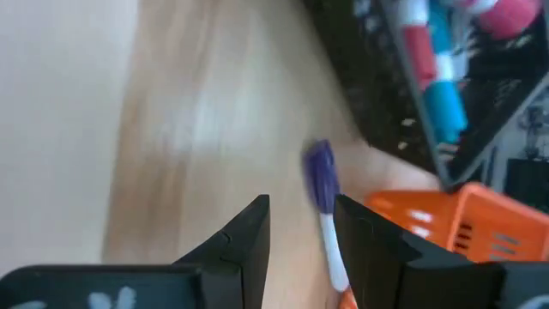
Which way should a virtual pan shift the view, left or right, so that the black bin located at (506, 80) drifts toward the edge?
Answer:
left
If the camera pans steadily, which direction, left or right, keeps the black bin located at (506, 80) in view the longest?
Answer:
right
